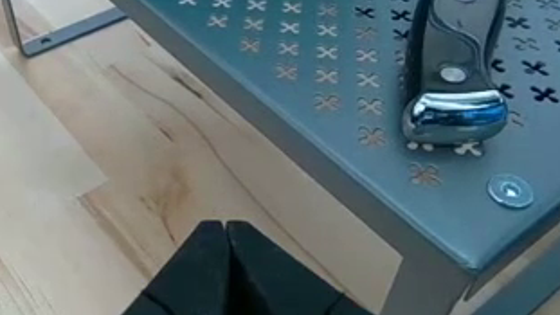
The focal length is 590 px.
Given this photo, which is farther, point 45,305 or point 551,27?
point 45,305

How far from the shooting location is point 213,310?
6.9 centimetres

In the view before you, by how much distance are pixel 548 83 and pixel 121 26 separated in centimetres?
30.9

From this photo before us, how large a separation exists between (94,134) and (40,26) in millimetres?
123

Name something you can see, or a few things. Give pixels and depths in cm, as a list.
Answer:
- knife [463, 33]: 16.3 cm

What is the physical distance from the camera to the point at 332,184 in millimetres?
152

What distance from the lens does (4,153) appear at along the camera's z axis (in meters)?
0.314

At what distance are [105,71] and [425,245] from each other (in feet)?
0.943

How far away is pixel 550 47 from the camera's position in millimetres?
182

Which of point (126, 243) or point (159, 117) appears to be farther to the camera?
point (159, 117)

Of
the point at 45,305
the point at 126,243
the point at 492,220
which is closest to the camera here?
the point at 492,220

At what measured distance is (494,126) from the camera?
14.7 cm

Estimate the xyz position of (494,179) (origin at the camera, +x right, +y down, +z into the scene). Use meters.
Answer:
(0.048, 0.005, 0.145)

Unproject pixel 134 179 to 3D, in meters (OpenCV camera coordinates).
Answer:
(-0.080, 0.012, 0.311)

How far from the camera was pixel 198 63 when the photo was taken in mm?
178

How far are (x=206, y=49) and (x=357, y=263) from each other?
15.4 centimetres

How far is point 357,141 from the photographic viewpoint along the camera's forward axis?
15.1 centimetres

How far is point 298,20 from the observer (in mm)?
186
